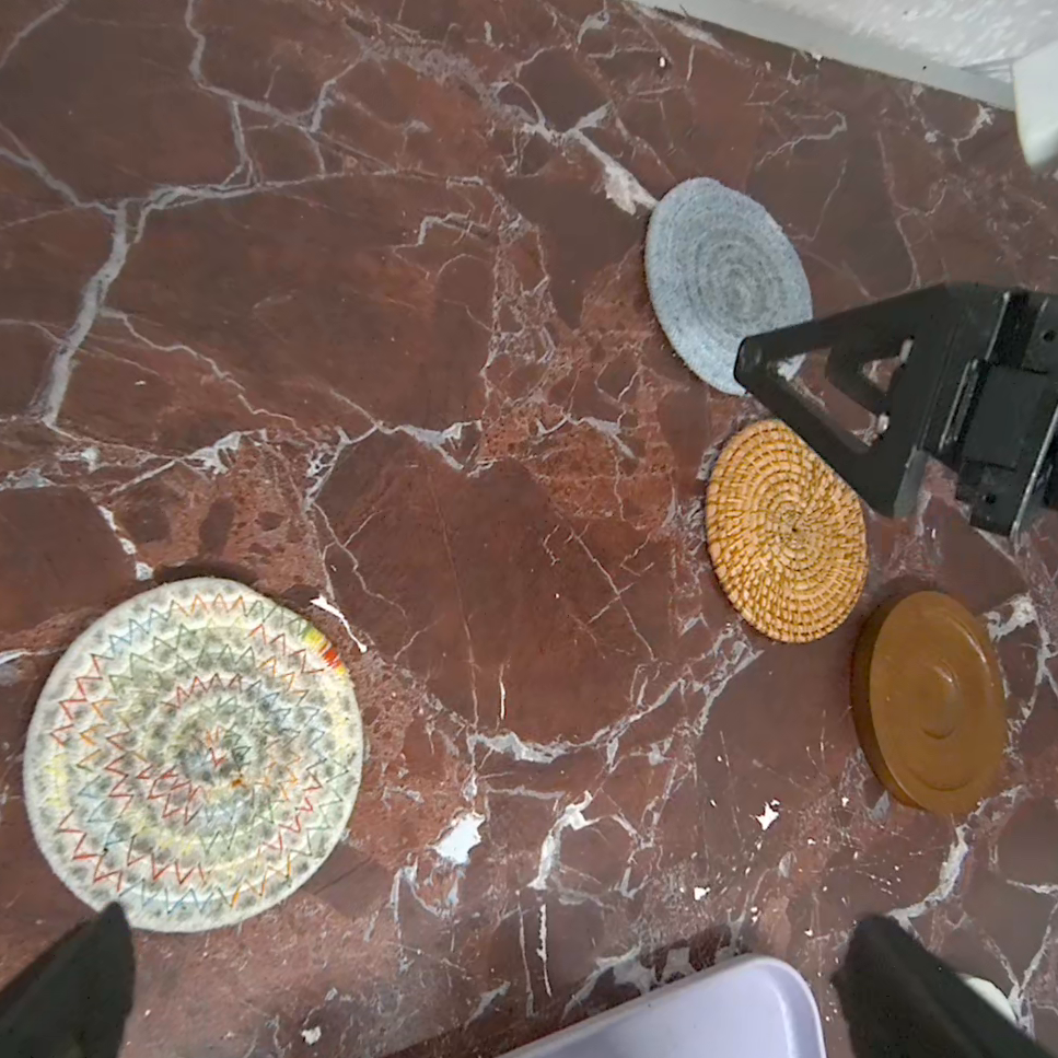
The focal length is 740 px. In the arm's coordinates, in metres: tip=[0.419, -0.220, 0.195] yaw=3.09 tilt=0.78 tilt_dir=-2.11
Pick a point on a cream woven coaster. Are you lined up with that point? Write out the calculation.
Cream woven coaster: at (195, 755)
Where the gripper would land, going straight down: (258, 804)
Offset right in the picture ≈ -0.021 m
Offset up in the picture ≈ 0.016 m
Picture right, in the arm's axes = (cos(yaw), sin(yaw)) = (cos(3.09), sin(3.09)) = (-0.999, 0.052)
Picture up, in the arm's axes = (-sin(yaw), cos(yaw)) = (-0.052, -0.999)
Move = offset right × picture right + offset up × picture up = -0.021 × (-0.999, 0.052) + 0.016 × (-0.052, -0.999) = (0.020, -0.017) m
Goal = tip + move = (0.419, -0.220) + (0.020, -0.017) = (0.439, -0.237) m
Distance to move = √(0.020² + (-0.017)²) = 0.026 m
Lined up (within 0.02 m)? 0.026 ≥ 0.02, so no
